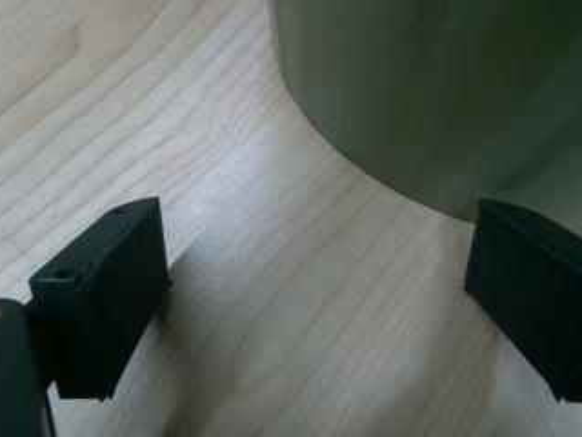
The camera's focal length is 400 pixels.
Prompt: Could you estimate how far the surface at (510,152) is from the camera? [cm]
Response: It's about 7.9 cm away.

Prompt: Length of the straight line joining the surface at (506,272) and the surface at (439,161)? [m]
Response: Roughly 0.031 m in a straight line.

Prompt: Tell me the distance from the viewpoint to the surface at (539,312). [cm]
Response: Somewhere near 7.1 cm.

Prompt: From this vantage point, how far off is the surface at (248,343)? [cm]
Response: Roughly 9.7 cm.

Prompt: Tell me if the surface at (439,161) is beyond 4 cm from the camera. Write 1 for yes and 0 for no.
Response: 1

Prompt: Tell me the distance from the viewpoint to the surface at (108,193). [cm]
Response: It's roughly 11.4 cm from the lens.

